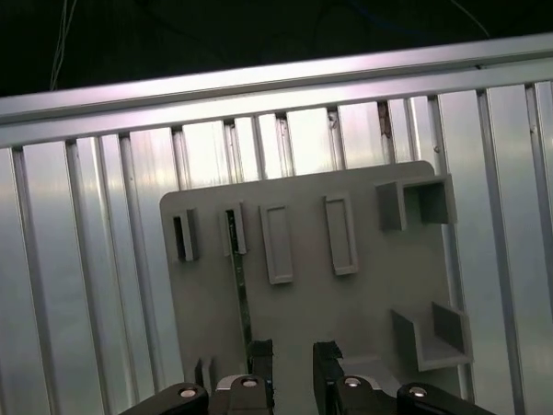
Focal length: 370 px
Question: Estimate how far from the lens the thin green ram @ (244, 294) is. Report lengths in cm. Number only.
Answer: 26.7

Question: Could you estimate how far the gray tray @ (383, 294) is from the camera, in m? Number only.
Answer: 0.273

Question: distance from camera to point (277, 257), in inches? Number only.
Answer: 10.3

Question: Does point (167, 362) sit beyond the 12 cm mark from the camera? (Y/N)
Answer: Y.

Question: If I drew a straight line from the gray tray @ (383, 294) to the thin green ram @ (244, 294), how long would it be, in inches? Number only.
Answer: 4.1

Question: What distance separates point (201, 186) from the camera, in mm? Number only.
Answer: 275

